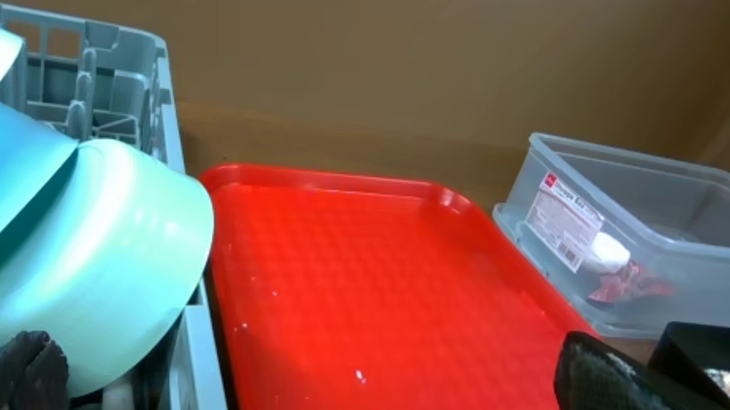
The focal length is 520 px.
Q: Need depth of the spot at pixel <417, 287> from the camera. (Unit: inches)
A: 16.7 in
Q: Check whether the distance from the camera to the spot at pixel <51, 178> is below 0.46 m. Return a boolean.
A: true
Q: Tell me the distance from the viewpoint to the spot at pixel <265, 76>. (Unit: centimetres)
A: 58.9 cm
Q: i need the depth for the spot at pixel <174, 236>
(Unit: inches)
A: 7.7 in
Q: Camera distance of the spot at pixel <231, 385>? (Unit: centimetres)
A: 28.8 cm
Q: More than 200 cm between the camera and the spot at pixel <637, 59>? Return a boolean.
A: false
